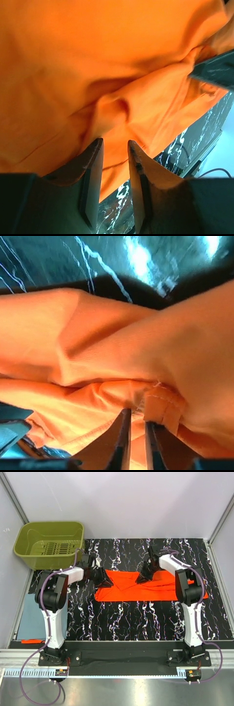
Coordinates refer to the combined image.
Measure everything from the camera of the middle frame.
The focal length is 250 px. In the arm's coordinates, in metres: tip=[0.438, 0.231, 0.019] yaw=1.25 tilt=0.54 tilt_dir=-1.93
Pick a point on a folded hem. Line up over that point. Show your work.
Folded hem: pixel (162, 408)
Spot straight below the gripper: (137, 414)
Error right in the picture ≈ 0.019 m
Error up in the picture ≈ 0.028 m
Picture right, in the arm's axes = (cos(yaw), sin(yaw)) = (cos(1.25), sin(1.25)) = (0.315, 0.949)
Picture up, in the arm's axes = (-sin(yaw), cos(yaw)) = (-0.949, 0.315)
Move = error right × picture right + error up × picture up = 0.019 × (0.315, 0.949) + 0.028 × (-0.949, 0.315) = (-0.021, 0.027) m
Goal = tip + move = (0.438, 0.231) + (-0.021, 0.027) = (0.417, 0.258) m
Distance to move = √((-0.021)² + 0.027²) = 0.034 m
Lined up already (within 0.02 m)? 0.034 ≥ 0.02, so no
